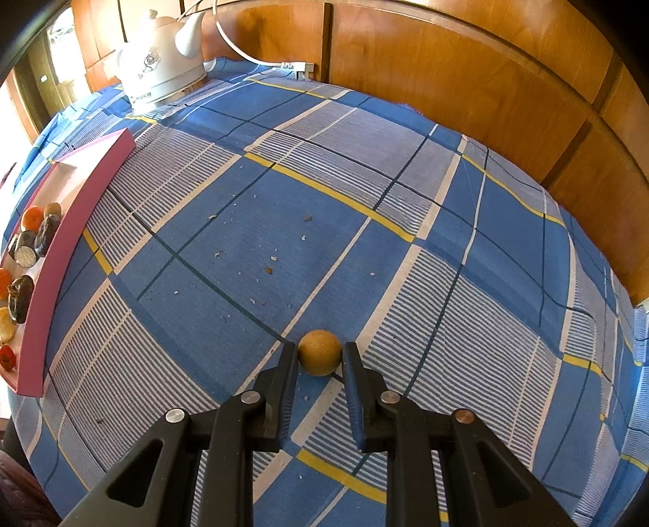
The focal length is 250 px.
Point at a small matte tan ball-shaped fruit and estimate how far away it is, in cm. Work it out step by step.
Pixel: (319, 348)
Edges: (320, 329), (320, 375)
Span in the image = 375 − 329 = 46 px
Physical span ≈ 2.4 cm
Distance = focal length × physical span / span in the image = 250 × 2.4 / 46 = 13.0 cm
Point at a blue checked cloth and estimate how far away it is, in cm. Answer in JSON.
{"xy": [397, 235], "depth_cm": 17.1}
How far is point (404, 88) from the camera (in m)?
0.263
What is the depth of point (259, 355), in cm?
13.2
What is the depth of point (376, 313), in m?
0.146
